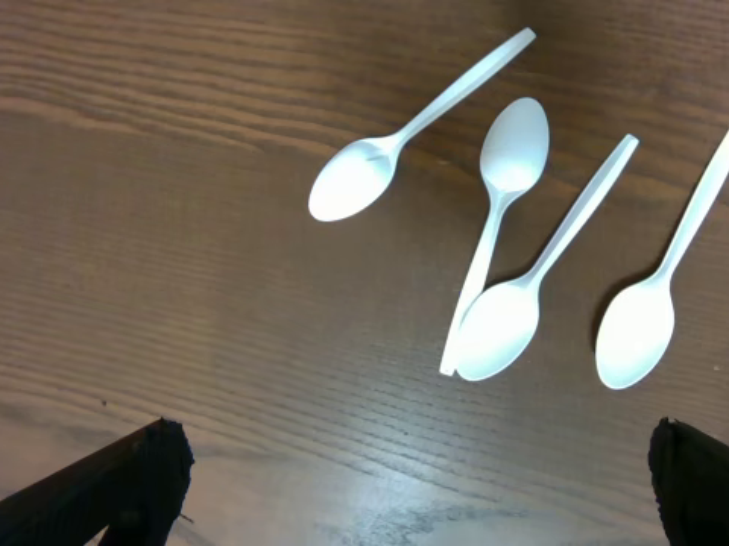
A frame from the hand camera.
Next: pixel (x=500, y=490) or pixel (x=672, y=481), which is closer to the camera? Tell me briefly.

Should be pixel (x=672, y=481).

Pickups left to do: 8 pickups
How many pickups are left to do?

There are 8 pickups left to do.

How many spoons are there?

There are four spoons.

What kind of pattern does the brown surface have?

It has streaky lines of wood grain.

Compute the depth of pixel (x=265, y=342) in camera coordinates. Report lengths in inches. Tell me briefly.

The depth is 12.2 inches.

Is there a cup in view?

No, there isn't.

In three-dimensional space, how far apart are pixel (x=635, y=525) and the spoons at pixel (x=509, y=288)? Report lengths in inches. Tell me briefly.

6.0 inches

